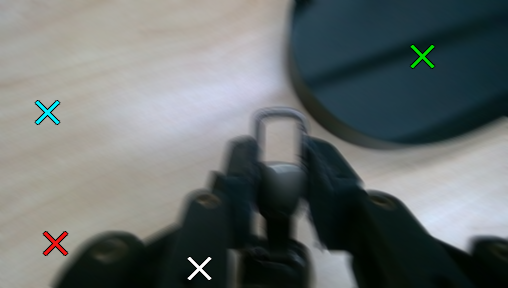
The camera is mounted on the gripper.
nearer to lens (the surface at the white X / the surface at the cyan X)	The surface at the white X
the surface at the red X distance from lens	0.18m
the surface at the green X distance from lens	0.20m
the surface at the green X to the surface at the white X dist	0.22m
